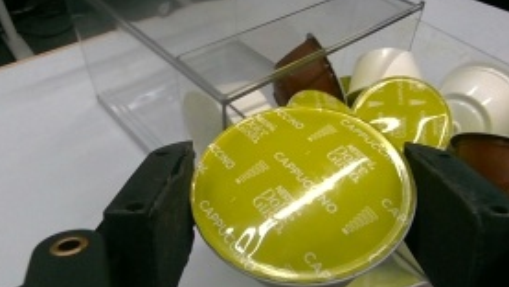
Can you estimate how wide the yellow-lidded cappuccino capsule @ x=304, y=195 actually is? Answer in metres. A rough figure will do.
Maybe 0.05 metres.
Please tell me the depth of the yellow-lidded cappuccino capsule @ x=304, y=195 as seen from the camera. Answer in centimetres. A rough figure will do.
9 centimetres.
